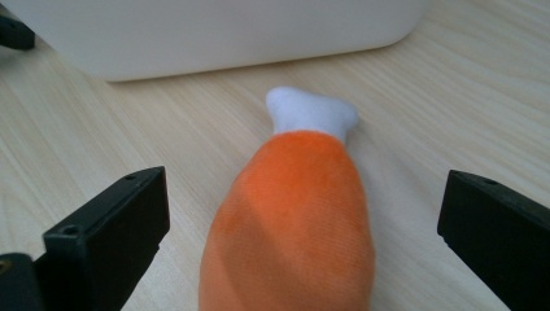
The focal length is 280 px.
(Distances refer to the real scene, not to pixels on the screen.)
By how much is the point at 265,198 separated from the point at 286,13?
0.339ft

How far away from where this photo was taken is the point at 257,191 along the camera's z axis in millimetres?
121

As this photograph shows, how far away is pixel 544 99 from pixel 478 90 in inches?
1.54

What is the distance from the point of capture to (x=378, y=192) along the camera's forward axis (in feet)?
0.534

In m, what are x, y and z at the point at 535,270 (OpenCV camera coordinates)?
(0.057, 0.025, 0.061)

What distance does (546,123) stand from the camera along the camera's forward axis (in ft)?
0.567

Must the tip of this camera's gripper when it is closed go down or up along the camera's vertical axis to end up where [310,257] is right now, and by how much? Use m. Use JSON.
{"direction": "down", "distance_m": 0.032}

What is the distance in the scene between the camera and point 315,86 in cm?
19.3

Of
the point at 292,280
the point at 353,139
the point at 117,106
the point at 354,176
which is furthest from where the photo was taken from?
the point at 117,106

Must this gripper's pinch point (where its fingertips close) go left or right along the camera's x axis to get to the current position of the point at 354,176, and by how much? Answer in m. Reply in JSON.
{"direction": "right", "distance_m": 0.028}

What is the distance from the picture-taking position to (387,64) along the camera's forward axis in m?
0.197

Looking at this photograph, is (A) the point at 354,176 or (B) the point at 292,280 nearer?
(B) the point at 292,280

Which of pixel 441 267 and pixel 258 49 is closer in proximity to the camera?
pixel 441 267

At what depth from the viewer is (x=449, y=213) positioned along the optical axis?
8.6 cm

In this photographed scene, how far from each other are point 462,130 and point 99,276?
19.7 cm

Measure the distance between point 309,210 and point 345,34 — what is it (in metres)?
0.119

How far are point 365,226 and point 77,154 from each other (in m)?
0.183

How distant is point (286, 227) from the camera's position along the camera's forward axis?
112 mm

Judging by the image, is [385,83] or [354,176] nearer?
[354,176]

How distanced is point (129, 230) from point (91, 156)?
14.4 centimetres

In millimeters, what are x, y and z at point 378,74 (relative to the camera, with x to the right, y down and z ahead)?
(71, -56, 194)

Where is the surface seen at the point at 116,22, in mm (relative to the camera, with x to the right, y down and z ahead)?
(-84, -70, 149)

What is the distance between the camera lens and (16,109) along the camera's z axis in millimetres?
201

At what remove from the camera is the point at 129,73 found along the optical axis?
0.605ft

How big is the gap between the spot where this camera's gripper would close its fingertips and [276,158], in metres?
0.019

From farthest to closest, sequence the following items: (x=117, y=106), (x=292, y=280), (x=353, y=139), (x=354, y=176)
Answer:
(x=117, y=106), (x=353, y=139), (x=354, y=176), (x=292, y=280)

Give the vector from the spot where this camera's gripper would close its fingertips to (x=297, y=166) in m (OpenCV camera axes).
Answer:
(0.001, -0.002, 0.012)
